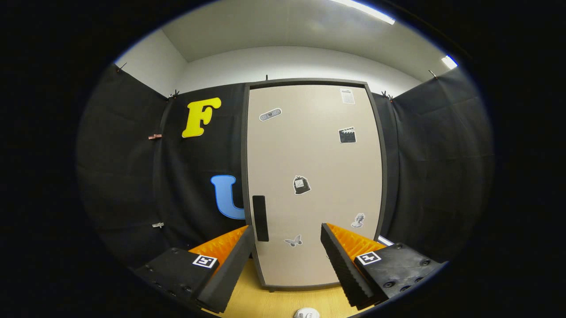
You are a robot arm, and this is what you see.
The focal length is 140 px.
Q: Work out how far the shoe cabinet located at <313, 185> is from the camera's viewpoint. Give it in centimeters. Tell me briefly.
A: The distance between the lens and the shoe cabinet located at <313, 185> is 31.8 centimetres.
Q: Work out how far the point at <228, 168> is from the camera's viewpoint. Give it in centimeters. Tell me briefly.
A: The distance between the lens and the point at <228, 168> is 74.4 centimetres.
Q: Work out how far the point at <331, 127> is from the camera's viewpoint. Give it in centimeters. Tell me briefly.
A: The distance between the lens and the point at <331, 127> is 32.1 centimetres.
Q: Work out how far the point at <300, 253> is from the camera's viewpoint. Give it in centimeters. Tell me briefly.
A: The distance between the lens and the point at <300, 253> is 31.6 centimetres.
Q: Work out how far the point at <201, 103> is from the camera's viewpoint. Give it in centimeters. Tell me briefly.
A: The distance between the lens and the point at <201, 103> is 75.1 centimetres.
Q: Work out how far the point at <281, 127> is from the camera's viewpoint. Give it in centimeters. Tell me briefly.
A: The distance between the lens and the point at <281, 127> is 33.3 centimetres.
Q: From the camera, how far is the point at <324, 73>? Give it in centimeters. Tell me briefly.
A: Measured from the camera, the point at <324, 73> is 88.5 centimetres away.
